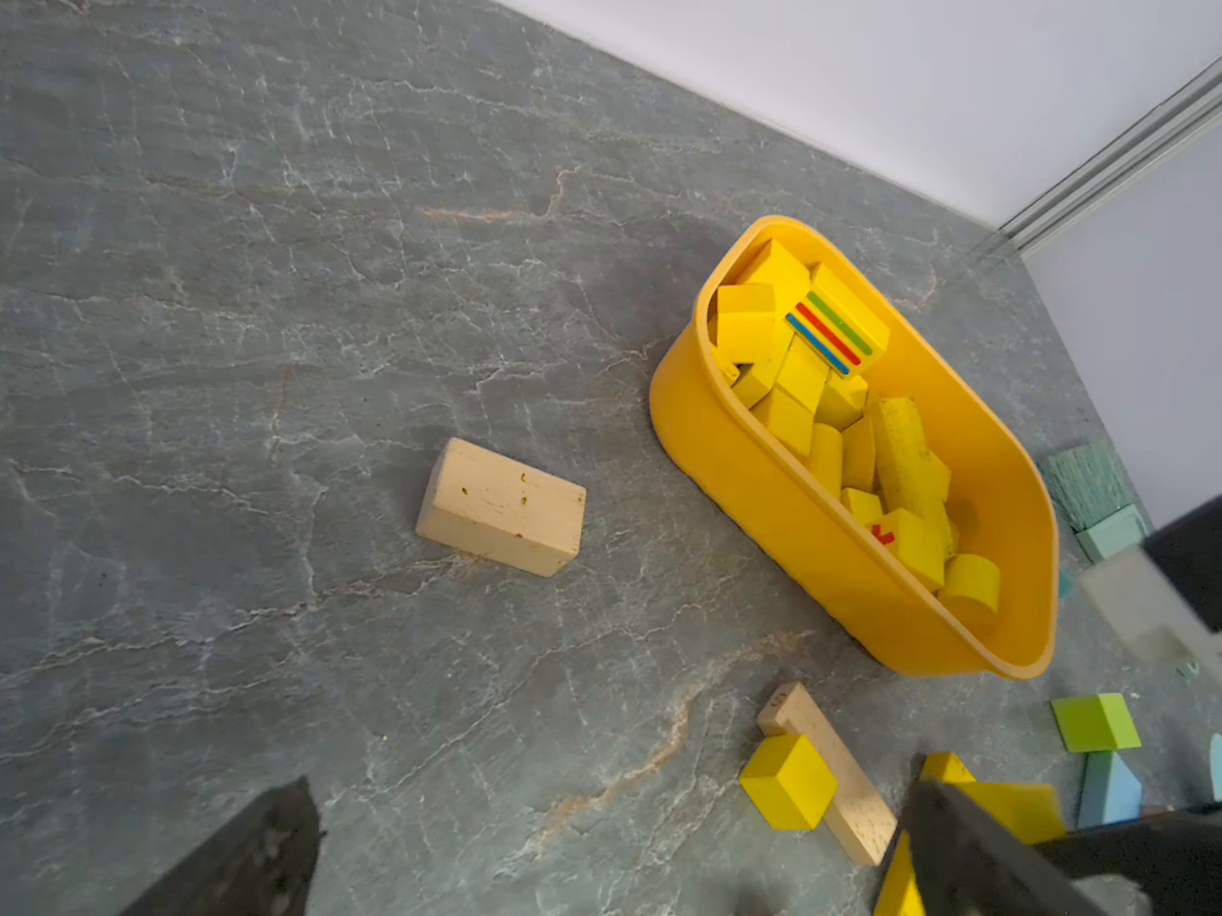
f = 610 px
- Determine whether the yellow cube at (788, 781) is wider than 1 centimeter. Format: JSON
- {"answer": true}
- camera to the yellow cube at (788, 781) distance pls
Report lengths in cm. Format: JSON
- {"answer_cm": 24.9}
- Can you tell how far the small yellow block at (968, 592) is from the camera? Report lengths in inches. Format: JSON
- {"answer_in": 12.7}
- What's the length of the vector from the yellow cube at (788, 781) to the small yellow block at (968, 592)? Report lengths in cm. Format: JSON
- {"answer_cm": 15.3}
